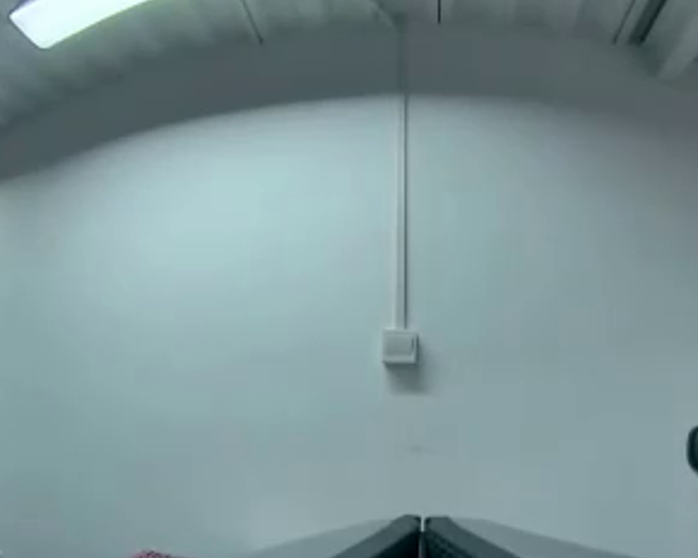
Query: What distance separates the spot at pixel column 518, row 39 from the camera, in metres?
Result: 1.20 m.
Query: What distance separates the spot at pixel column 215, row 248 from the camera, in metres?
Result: 1.15 m.
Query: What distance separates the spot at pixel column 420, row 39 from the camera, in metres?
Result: 1.27 m.
